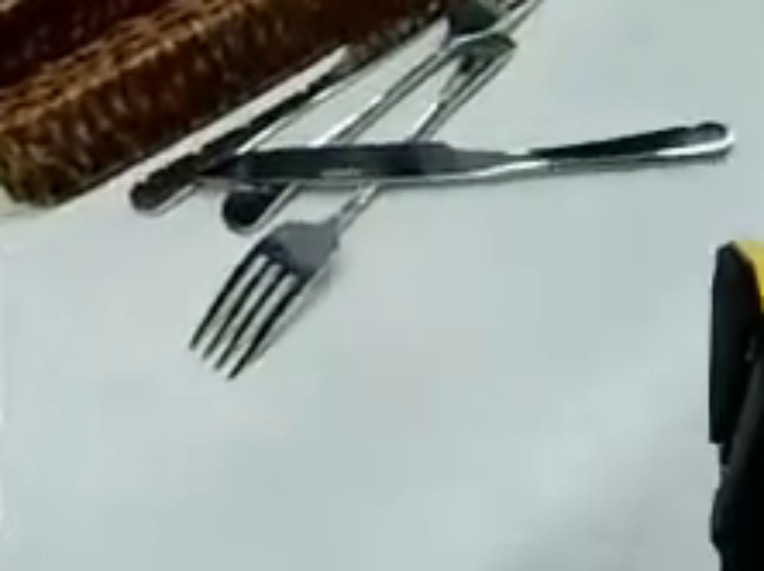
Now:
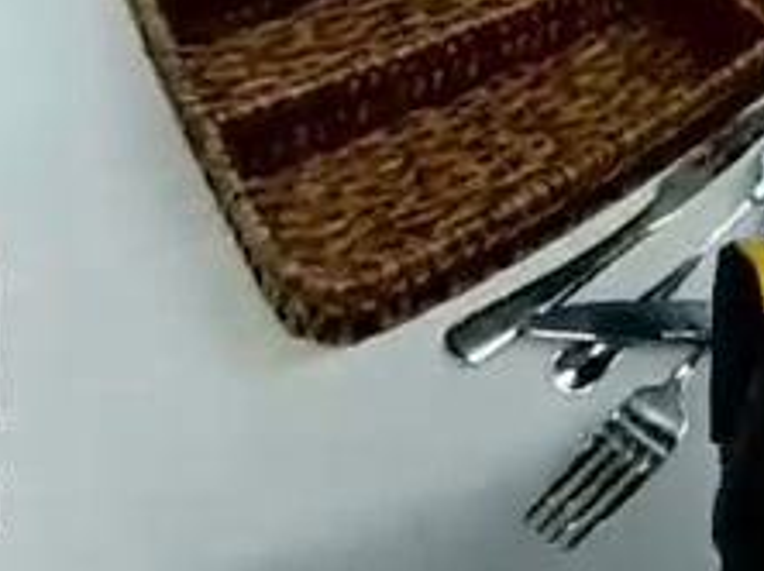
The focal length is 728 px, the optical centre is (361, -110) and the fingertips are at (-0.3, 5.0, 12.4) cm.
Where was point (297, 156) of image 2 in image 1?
[29, 68]
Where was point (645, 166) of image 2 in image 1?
[325, 31]
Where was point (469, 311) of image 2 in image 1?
[154, 169]
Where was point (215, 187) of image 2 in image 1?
out of view
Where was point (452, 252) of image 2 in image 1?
[129, 117]
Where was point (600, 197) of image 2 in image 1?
[279, 62]
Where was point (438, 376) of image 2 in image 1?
[125, 227]
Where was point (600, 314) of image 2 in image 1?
[266, 162]
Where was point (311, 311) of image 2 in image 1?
[21, 181]
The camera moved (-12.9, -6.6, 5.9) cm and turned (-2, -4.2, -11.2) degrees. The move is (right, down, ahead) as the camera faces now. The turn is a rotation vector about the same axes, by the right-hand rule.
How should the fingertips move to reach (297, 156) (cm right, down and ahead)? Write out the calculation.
Match in image 1: (29, 68)
Lens distortion: too large to triangulate
Estimated depth ≈ 29.2 cm
Right of the camera ≈ -2.7 cm
Down from the camera ≈ 11.2 cm
Offset = (right, down, depth) - fingertips = (-2.7, 11.2, 29.2) - (-0.3, 5.0, 12.4) = (-2.4, 6.2, 16.8) cm
If I closed now, would that point be between the fingertips? no
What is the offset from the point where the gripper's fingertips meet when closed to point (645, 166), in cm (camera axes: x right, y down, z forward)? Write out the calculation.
Match in image 1: (325, 31)
Lens distortion: too large to triangulate
Estimated depth ≈ 27.8 cm
Right of the camera ≈ 12.1 cm
Down from the camera ≈ 11.8 cm
Offset = (right, down, depth) - fingertips = (12.1, 11.8, 27.8) - (-0.3, 5.0, 12.4) = (12.4, 6.8, 15.4) cm
If I closed now, would that point be between the fingertips? no
